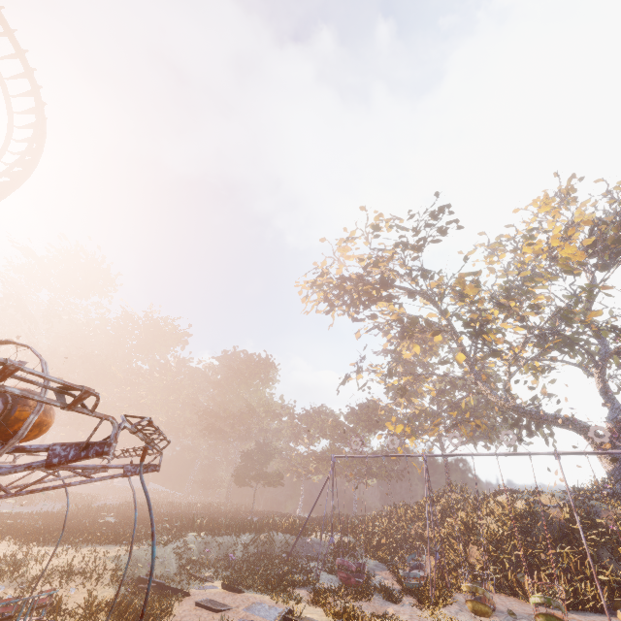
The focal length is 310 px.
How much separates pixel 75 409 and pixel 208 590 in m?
16.5

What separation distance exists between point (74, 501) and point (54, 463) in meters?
54.6

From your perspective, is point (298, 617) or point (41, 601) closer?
point (41, 601)

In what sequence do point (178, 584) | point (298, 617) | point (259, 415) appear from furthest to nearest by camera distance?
point (259, 415)
point (178, 584)
point (298, 617)

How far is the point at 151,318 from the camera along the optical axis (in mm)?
62781

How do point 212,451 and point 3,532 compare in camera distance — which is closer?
point 3,532

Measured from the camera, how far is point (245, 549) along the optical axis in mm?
21500

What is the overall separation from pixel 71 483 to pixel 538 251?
25725 mm

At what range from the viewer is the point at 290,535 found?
77.0 feet

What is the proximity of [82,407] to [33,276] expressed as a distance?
7031cm

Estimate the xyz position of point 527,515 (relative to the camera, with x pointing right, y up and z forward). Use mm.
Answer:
(13019, -12320, 18641)

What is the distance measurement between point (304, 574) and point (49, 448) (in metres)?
19.7

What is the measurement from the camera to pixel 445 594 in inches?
567

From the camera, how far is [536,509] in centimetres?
1841

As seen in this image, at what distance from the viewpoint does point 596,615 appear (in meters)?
13.6

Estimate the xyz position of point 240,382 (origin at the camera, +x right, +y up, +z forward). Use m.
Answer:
(-13.23, -13.60, 58.41)

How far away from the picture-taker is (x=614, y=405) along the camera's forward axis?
25391 mm

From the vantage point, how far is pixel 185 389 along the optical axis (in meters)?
74.7

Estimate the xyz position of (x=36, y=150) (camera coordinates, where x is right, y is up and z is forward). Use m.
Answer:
(-14.62, 8.51, 16.56)

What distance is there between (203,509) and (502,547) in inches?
1508

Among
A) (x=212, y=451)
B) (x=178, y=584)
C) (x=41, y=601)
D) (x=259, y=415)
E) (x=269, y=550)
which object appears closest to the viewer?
(x=41, y=601)

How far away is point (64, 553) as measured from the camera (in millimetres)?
14164

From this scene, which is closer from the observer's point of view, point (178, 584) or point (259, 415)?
point (178, 584)
